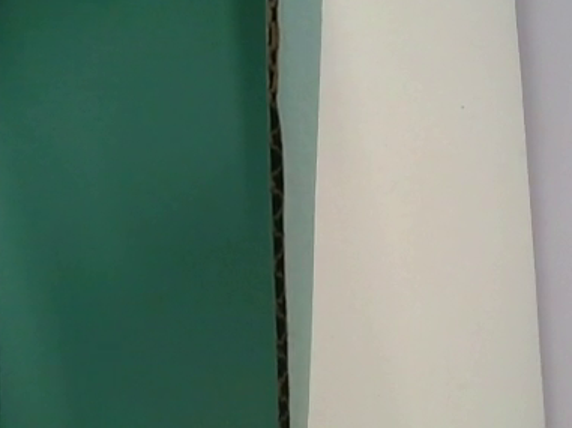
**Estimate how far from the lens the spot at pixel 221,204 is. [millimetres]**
136mm

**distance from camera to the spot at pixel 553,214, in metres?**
0.486m

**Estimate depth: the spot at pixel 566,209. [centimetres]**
47.8cm

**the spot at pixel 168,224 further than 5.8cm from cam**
yes

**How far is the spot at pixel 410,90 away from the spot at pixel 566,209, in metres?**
0.226m

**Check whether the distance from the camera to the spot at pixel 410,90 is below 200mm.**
no

